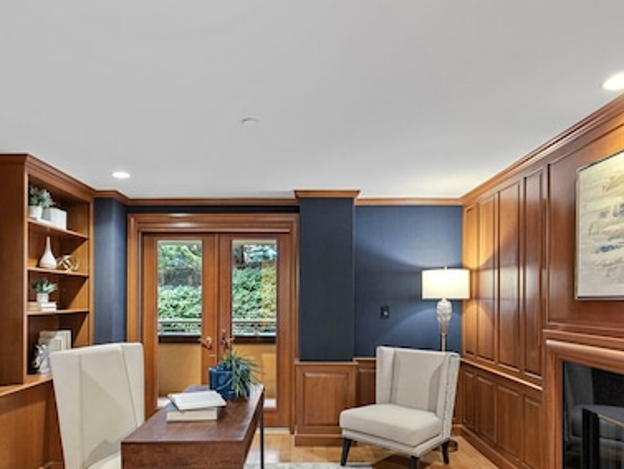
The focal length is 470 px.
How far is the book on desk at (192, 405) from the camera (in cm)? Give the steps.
Endpoints: (167, 405), (225, 405)
Actual span ≈ 29.7 cm
Span in the image = 225 - 167 = 58 px
Depth = focal length · actual span / span in the image = 470 · 29.7 / 58 = 240.7 cm
